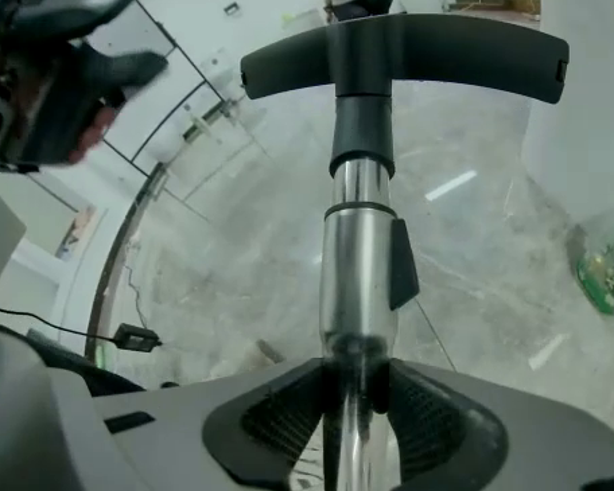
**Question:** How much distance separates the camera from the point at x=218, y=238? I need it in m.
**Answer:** Estimated at 0.622 m.

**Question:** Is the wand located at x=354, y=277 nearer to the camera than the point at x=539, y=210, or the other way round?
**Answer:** It's the wand located at x=354, y=277.

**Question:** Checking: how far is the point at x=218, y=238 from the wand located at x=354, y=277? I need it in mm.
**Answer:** Close to 604 mm.

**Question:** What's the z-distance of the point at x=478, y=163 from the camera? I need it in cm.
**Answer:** It's roughly 28.3 cm from the lens.

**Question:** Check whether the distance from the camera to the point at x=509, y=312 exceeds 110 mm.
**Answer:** yep

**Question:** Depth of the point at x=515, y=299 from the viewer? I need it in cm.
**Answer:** I'd estimate 16.7 cm.

